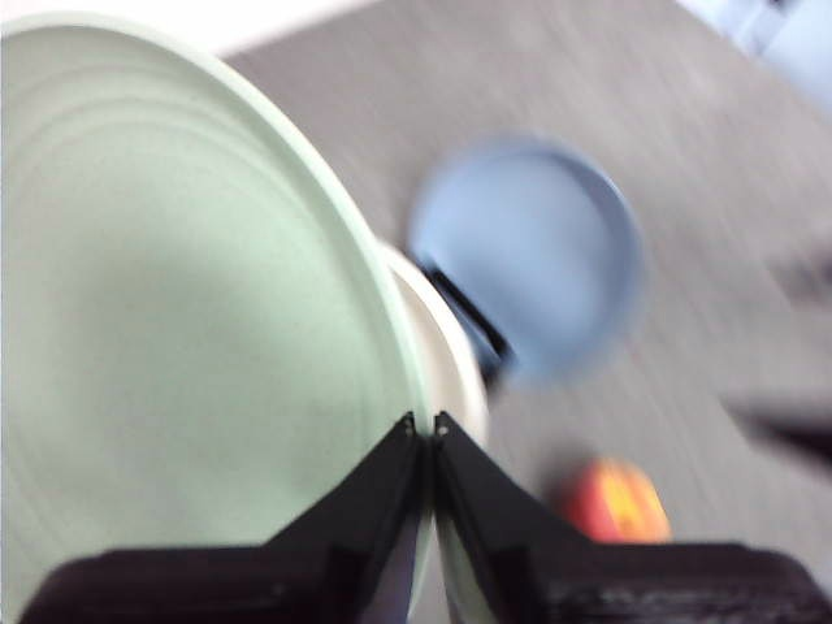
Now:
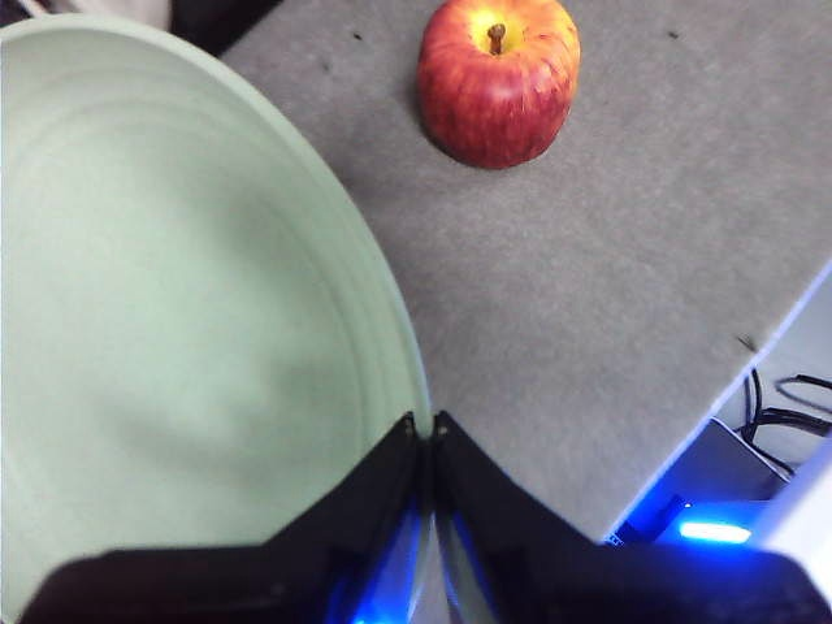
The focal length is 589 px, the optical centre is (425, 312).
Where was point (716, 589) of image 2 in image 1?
on the gripper
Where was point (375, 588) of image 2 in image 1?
on the gripper
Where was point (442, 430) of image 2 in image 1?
on the gripper
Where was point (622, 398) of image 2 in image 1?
out of view
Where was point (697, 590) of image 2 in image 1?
on the gripper
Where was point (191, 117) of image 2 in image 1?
moved
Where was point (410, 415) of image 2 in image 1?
on the gripper
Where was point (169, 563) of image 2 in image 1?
on the gripper
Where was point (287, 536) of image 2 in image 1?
on the gripper
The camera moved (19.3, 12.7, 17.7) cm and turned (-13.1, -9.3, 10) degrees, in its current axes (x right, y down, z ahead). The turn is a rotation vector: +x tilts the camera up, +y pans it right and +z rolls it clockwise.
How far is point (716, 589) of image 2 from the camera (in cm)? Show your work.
Same point in image 1: it moves with the camera, so can't triangulate
Depth by eye ≈ 5.2 cm
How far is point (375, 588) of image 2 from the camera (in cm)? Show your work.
Same point in image 1: it moves with the camera, so can't triangulate
Depth by eye ≈ 7.9 cm
